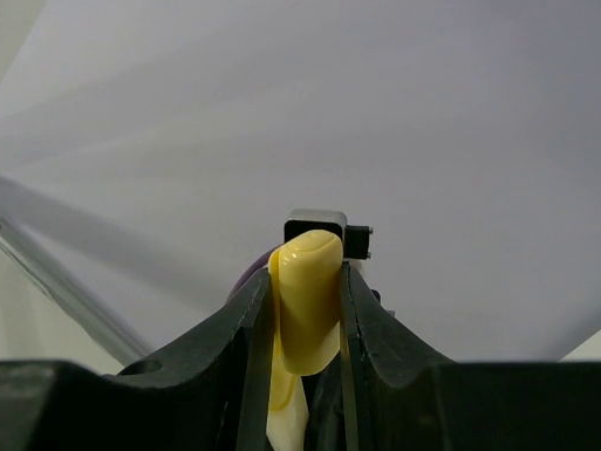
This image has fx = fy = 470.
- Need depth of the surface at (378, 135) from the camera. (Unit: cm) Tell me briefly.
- About 63 centimeters from the camera.
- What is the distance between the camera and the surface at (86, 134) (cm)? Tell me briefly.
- Maybe 73 centimeters.
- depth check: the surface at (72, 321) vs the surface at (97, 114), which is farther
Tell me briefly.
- The surface at (72, 321), I'd say.
